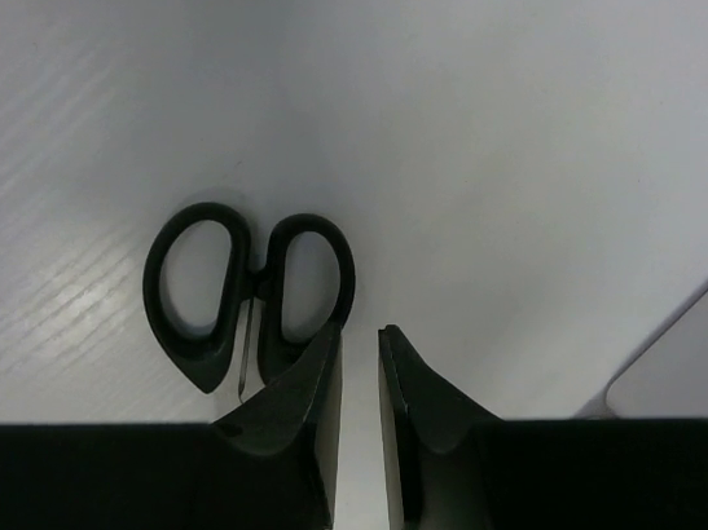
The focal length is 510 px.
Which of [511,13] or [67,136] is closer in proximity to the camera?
[67,136]

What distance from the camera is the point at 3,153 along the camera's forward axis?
0.439 ft

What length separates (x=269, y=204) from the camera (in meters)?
0.157

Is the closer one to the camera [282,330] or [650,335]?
[282,330]

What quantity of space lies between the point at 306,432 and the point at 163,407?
0.111 metres

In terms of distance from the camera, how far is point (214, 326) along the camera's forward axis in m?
0.163

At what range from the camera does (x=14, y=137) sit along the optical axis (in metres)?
0.133

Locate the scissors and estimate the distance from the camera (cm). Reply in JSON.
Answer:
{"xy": [249, 296], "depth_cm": 15.9}

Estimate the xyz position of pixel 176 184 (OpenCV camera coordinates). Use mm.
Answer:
(-51, -23, 148)

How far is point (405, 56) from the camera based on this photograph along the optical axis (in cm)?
15.4

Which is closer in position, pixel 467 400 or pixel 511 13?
pixel 467 400

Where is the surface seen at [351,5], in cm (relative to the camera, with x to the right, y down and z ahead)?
(-0.1, -7.5, 14.5)

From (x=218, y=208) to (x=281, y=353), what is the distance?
0.051 m

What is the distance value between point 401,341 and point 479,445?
90mm

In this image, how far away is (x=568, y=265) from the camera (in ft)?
0.637

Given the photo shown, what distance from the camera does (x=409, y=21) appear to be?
0.151 m

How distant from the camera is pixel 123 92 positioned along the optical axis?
0.449 ft

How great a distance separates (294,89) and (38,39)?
0.065 metres
